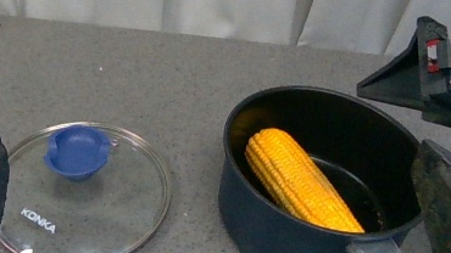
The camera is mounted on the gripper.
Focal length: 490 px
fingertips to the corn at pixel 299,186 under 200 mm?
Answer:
no
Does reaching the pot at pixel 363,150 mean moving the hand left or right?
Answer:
Right, I think.
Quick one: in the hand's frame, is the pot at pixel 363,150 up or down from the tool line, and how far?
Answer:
It's 23.4 cm down in the gripper's frame.
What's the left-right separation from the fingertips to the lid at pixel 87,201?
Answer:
About 7.8 cm to the left.
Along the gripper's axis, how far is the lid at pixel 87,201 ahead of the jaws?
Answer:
Around 24.7 cm forward.
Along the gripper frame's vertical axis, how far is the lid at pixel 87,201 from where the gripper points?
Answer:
You'd move 26.6 cm down.
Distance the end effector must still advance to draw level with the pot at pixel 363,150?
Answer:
Looks like 28.1 cm.
